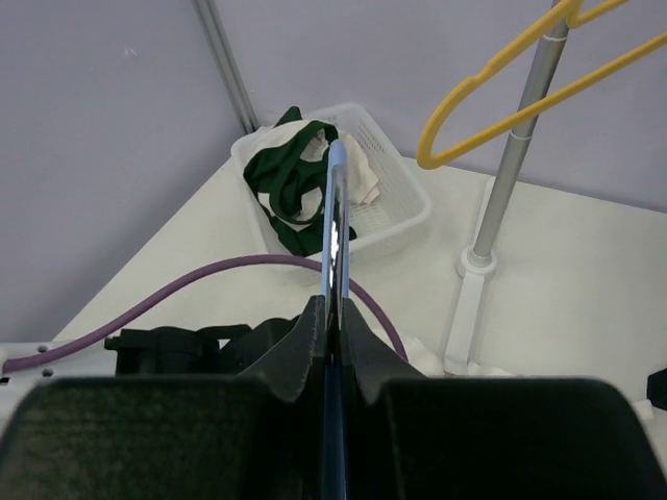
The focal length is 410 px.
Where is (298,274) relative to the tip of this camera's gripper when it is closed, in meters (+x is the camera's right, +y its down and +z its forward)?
(-0.058, 0.011, 0.480)

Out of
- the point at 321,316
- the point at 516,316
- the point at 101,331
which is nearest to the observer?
the point at 321,316

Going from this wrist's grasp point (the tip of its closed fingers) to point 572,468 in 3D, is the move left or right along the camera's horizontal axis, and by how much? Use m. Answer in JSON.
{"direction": "right", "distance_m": 0.019}

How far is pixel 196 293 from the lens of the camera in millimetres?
692

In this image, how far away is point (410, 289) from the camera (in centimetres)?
63.2

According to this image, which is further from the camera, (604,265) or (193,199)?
(193,199)

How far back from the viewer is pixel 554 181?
0.71 meters

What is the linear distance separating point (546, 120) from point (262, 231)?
47.6 cm

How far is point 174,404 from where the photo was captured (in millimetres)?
33

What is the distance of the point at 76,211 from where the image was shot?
0.69 meters

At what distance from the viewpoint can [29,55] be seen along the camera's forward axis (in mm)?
566

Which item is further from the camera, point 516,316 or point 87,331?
point 87,331

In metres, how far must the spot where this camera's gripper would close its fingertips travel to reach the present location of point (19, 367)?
0.21

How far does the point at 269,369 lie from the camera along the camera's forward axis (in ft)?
0.27

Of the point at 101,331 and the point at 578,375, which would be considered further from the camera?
the point at 578,375

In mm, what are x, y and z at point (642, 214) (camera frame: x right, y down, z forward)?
(491, -65, 650)

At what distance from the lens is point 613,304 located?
566 mm

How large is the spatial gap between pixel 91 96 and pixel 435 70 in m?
0.56

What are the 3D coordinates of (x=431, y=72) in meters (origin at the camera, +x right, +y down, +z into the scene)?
(0.155, -0.299, 0.666)

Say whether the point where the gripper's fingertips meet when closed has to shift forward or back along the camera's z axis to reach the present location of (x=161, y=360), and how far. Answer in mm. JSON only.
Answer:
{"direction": "forward", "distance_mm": 133}

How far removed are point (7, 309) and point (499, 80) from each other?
0.85 meters

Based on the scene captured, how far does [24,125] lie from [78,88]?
0.10m

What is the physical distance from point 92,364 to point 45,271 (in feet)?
1.76

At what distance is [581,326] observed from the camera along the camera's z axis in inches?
21.80

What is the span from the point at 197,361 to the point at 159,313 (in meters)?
0.42

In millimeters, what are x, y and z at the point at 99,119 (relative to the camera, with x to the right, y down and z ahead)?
(-399, -227, 677)

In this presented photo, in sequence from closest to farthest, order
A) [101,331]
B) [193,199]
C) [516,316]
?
[101,331] → [516,316] → [193,199]
